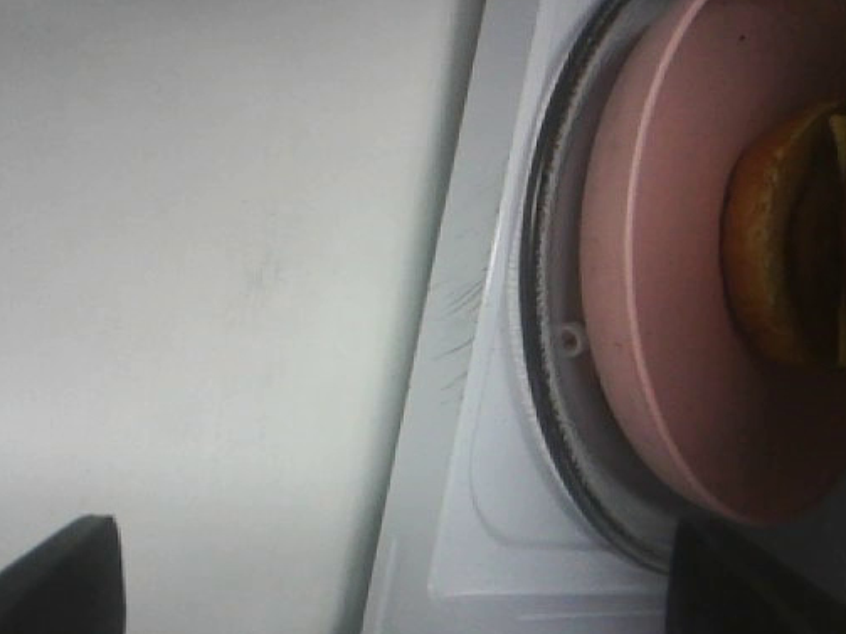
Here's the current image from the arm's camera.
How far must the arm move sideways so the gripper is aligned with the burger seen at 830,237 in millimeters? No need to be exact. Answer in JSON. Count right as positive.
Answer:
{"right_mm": 161}
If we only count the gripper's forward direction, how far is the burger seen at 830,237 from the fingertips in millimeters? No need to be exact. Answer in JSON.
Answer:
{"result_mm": 200}
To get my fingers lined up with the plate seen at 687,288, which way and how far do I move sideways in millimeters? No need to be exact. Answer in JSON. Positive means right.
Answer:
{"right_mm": 112}
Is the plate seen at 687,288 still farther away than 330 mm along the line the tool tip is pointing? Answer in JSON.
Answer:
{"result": false}
